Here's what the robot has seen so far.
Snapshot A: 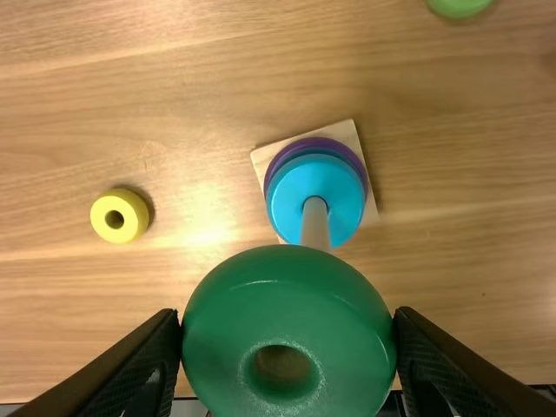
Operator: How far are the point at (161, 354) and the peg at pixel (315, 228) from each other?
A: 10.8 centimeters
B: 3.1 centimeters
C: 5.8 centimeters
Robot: A
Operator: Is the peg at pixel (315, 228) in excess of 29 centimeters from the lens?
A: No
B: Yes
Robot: A
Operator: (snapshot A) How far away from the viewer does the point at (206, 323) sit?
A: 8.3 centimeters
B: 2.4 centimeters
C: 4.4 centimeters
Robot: A
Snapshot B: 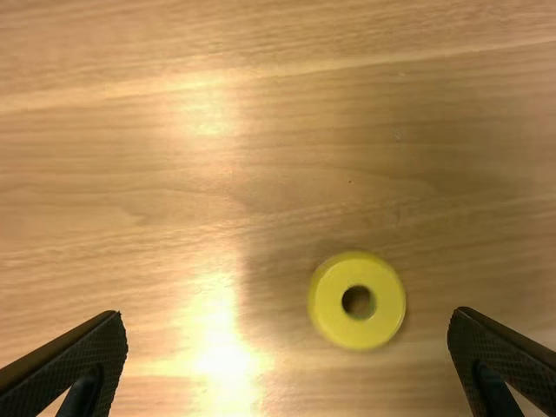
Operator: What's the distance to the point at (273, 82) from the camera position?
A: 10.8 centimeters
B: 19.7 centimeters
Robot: B
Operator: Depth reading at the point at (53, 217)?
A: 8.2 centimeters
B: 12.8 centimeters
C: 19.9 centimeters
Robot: C
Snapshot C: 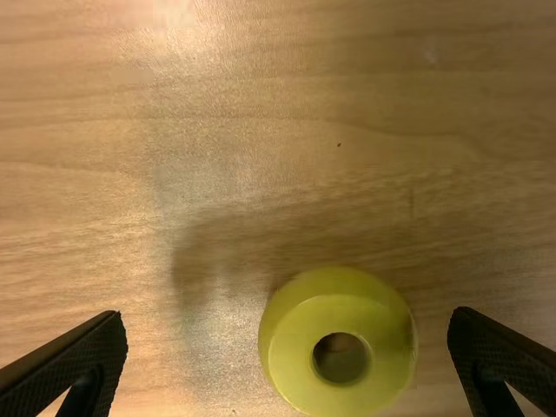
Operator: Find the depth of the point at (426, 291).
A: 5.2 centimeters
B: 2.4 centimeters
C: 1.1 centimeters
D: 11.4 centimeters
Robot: D
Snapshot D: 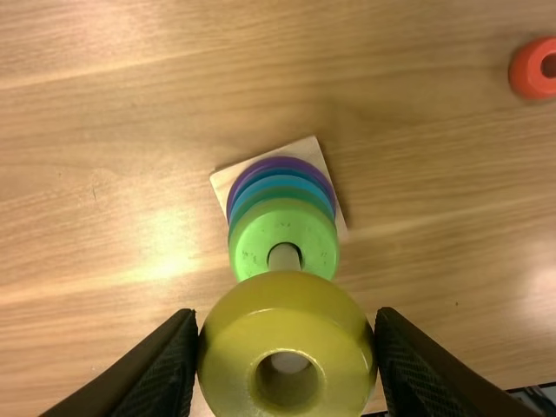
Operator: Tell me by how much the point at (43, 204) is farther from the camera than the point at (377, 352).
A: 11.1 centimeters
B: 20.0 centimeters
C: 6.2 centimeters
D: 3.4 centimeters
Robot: B
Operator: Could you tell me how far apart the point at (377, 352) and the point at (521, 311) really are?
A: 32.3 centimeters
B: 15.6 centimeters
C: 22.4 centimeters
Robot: A
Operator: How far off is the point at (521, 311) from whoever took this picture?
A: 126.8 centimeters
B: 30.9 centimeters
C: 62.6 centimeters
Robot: B
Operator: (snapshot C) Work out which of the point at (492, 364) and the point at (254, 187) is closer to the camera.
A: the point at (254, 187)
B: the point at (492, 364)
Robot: B
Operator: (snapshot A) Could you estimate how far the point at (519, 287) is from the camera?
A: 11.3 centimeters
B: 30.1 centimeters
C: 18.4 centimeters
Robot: B
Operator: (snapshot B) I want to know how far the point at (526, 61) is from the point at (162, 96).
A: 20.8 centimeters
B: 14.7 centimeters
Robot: A
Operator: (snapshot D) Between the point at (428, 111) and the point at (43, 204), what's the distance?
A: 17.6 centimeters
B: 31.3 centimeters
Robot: B
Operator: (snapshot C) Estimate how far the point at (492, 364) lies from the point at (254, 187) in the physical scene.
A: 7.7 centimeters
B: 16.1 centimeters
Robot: A
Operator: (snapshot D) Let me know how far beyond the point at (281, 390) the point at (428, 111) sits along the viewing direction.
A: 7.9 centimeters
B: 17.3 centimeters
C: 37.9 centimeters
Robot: B
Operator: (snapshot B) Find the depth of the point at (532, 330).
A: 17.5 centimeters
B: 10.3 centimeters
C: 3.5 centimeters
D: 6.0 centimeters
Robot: A
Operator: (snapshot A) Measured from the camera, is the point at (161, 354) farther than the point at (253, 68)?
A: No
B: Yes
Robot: A
